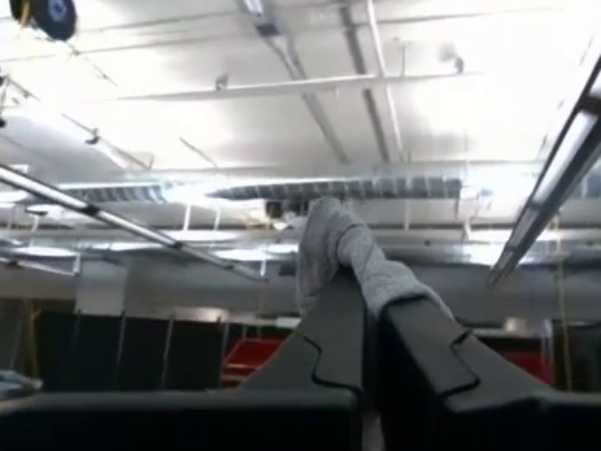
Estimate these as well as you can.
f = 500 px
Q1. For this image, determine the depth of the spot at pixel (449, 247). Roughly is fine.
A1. 430 cm

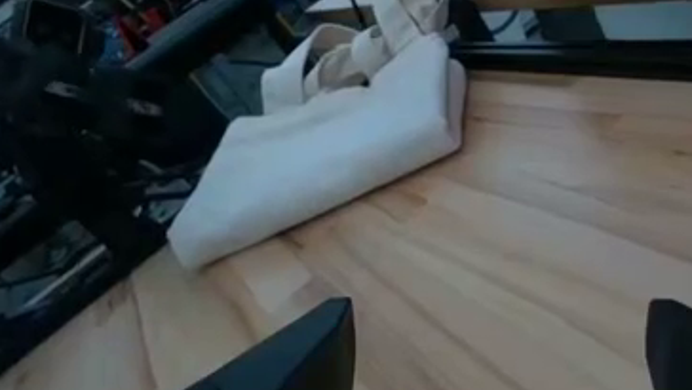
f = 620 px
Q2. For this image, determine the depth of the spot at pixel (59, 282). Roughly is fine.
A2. 76 cm

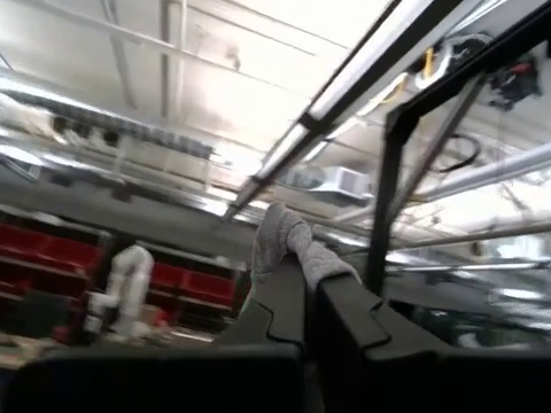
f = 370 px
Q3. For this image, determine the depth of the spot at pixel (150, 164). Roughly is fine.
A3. 414 cm

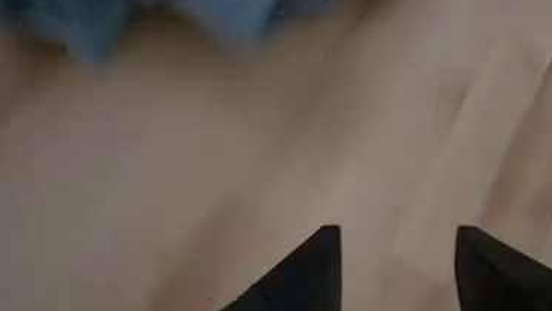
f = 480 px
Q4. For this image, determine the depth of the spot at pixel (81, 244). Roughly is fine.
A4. 25 cm

